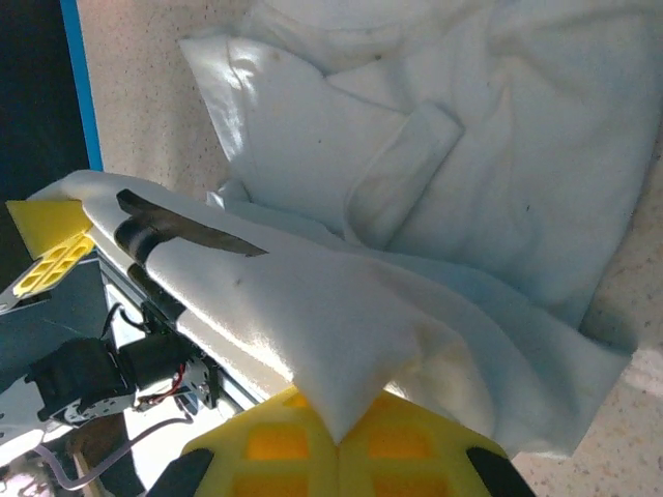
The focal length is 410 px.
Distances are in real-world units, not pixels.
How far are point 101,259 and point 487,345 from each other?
29.24 inches

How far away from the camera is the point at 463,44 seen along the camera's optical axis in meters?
0.181

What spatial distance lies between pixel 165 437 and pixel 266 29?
68.6 cm

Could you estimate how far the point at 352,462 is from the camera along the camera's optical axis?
6.0cm

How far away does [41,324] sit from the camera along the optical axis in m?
0.695

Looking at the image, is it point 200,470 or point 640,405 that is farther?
point 640,405

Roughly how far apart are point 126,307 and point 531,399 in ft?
2.202

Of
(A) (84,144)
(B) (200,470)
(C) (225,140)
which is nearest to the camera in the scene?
(B) (200,470)

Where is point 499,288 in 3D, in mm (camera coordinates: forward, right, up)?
(190, 78, -17)

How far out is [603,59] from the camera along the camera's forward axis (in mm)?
147

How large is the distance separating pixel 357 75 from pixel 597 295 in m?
0.163

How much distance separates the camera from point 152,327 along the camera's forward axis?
56.6cm

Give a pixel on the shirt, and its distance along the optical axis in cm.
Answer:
(466, 155), 19.3 cm

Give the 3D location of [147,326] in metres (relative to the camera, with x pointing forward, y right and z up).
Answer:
(0.574, -0.264, -0.105)

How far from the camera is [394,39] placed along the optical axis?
20.5 cm

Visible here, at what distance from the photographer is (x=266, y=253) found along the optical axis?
117 mm

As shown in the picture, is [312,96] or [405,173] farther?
[312,96]

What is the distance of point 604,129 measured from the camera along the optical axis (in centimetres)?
15.2
